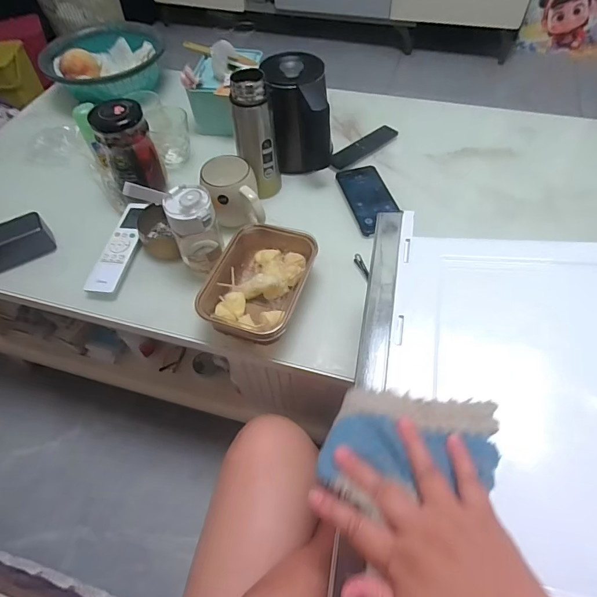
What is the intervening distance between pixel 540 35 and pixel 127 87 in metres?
1.884

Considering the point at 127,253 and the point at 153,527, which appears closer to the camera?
the point at 127,253

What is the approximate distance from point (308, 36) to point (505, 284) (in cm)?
203.7

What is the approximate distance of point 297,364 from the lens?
1.784ft

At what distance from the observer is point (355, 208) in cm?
69.8

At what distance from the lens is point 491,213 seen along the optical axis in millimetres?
673

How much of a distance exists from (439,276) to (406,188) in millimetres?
386

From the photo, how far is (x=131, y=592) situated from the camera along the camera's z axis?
73.3 cm

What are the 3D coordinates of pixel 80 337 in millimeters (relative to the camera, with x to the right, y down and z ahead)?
(-458, 81, 845)

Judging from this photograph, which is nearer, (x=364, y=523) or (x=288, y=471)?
(x=364, y=523)

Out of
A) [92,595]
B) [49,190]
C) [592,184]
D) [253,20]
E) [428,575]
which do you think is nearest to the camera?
[428,575]

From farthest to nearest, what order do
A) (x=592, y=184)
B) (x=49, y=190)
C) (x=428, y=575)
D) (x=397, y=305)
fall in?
(x=49, y=190)
(x=592, y=184)
(x=397, y=305)
(x=428, y=575)

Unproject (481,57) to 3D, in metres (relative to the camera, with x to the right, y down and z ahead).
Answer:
(0.831, -1.097, 1.827)

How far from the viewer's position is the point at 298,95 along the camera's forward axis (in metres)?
0.663

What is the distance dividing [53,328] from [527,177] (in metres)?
1.026

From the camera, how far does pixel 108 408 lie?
99.1 cm

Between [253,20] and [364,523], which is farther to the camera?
[253,20]

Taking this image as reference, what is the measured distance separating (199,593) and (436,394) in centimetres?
29.7

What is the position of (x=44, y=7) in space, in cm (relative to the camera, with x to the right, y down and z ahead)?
(-115.2, -132.3, 182.7)

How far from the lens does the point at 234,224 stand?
2.167 ft

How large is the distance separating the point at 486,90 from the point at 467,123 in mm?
1196

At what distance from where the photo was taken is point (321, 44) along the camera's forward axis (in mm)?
1884

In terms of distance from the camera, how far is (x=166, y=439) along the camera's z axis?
0.909 m
